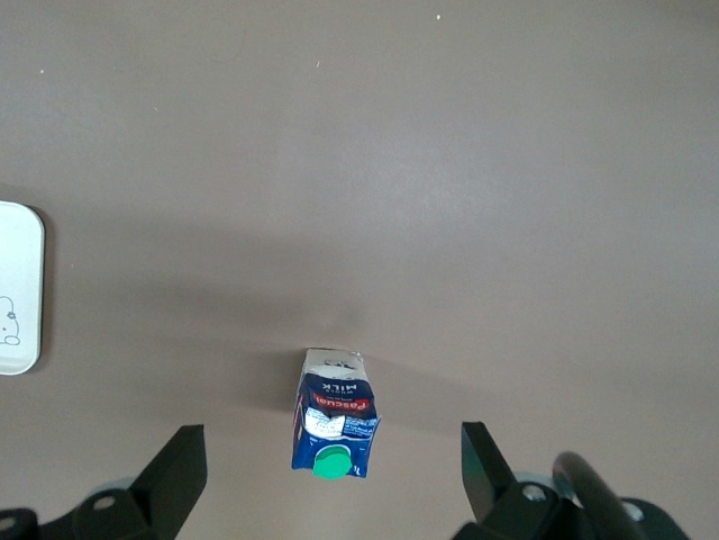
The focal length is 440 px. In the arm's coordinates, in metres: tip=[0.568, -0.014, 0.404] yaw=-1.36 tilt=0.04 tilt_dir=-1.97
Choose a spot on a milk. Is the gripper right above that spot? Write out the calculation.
Milk: at (334, 422)
Spot straight below the gripper: (341, 275)
Error right in the picture ≈ -0.006 m
Error up in the picture ≈ -0.102 m
Picture right, in the arm's axes = (cos(yaw), sin(yaw)) = (cos(-1.36), sin(-1.36)) = (0.209, -0.978)
Picture up, in the arm's axes = (-sin(yaw), cos(yaw)) = (0.978, 0.209)
Move = error right · picture right + error up · picture up = -0.006 · (0.209, -0.978) + (-0.102) · (0.978, 0.209) = (-0.101, -0.015) m
Target = tip + move = (0.568, -0.014) + (-0.101, -0.015) = (0.467, -0.029) m
Distance to move = √((-0.101)² + (-0.015)²) = 0.102 m
Lined up (within 0.02 m)? 0.102 ≥ 0.02, so no
